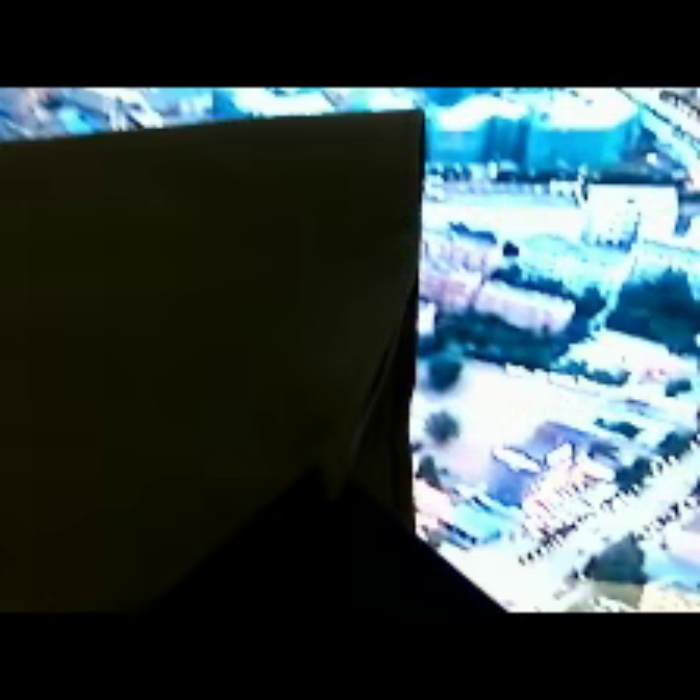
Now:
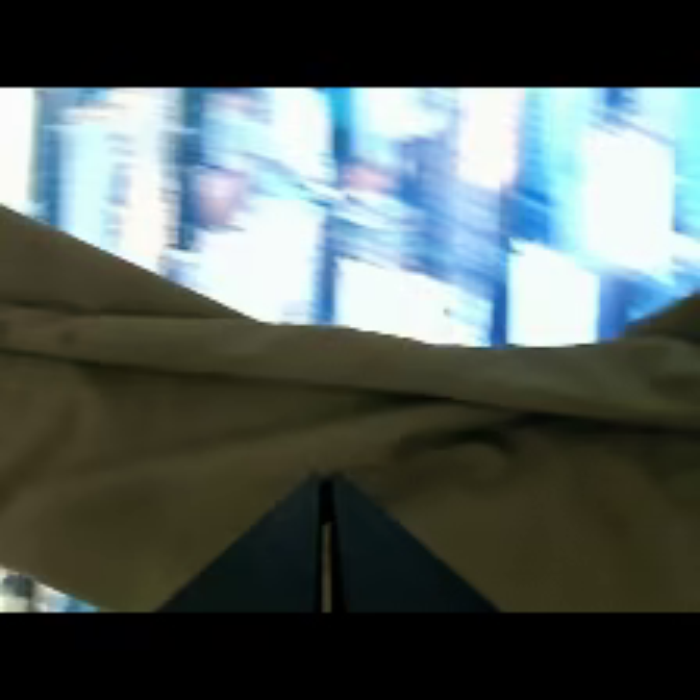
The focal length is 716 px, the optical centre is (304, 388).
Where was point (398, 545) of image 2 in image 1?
on the gripper
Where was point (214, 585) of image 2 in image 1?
on the gripper
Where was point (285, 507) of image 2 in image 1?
on the gripper
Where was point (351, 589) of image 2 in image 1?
on the gripper
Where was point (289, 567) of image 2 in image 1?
on the gripper
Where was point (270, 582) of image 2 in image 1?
on the gripper
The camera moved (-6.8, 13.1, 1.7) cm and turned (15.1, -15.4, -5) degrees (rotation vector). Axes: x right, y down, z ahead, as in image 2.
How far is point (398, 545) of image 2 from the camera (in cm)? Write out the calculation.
In image 1: it moves with the camera, so can't triangulate
Depth ≈ 14.4 cm
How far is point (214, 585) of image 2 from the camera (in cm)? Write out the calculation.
In image 1: it moves with the camera, so can't triangulate
Depth ≈ 13.5 cm
